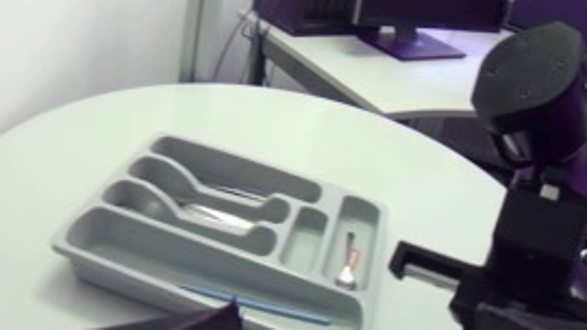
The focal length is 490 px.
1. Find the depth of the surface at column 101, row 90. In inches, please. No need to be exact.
43 inches
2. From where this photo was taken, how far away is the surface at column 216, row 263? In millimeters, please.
549 millimeters
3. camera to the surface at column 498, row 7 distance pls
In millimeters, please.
1558 millimeters
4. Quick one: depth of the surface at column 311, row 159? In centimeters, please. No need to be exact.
84 centimeters
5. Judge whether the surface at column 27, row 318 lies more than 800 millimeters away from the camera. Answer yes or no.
No
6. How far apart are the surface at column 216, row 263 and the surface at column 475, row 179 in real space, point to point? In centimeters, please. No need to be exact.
54 centimeters
